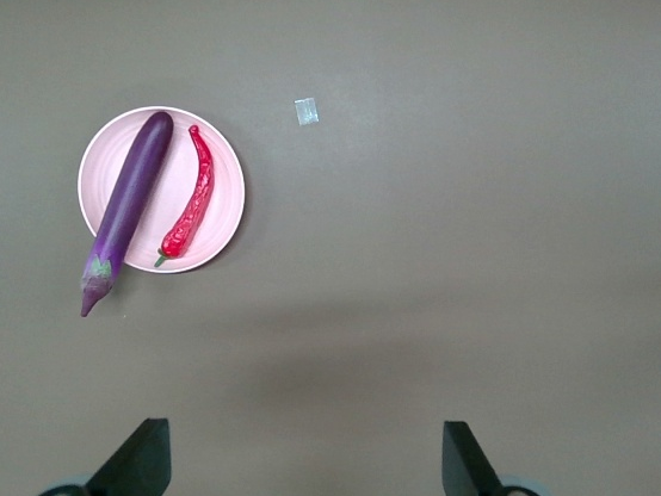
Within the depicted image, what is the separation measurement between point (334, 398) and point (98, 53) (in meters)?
0.52

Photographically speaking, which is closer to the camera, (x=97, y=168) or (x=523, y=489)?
(x=523, y=489)

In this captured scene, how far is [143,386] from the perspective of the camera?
604 millimetres

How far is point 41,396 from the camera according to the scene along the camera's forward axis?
60.3cm

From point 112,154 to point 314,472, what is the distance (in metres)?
0.49

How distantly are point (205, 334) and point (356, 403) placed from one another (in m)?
0.22

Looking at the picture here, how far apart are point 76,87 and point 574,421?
772mm

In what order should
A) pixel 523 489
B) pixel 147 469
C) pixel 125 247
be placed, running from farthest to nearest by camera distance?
pixel 125 247 > pixel 147 469 > pixel 523 489

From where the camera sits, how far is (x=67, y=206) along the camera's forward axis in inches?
22.75

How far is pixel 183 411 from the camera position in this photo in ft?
1.99

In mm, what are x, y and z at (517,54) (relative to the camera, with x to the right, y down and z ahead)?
(229, -238, 563)

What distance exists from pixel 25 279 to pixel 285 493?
440 millimetres

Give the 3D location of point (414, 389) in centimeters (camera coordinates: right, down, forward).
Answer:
(11.2, 18.8, 60.8)

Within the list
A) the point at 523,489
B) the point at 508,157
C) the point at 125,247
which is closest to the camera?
the point at 523,489

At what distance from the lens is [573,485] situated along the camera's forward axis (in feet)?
2.05

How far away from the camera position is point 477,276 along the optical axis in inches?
23.33

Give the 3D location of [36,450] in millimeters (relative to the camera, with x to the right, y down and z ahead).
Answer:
(-391, 269, 611)

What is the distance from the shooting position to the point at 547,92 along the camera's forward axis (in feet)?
1.86

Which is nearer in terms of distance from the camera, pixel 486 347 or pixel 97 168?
pixel 97 168

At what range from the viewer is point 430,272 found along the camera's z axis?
592 mm

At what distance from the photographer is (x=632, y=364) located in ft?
1.99

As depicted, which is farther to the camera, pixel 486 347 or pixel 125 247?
pixel 486 347

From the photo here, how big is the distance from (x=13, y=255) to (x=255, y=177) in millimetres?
322
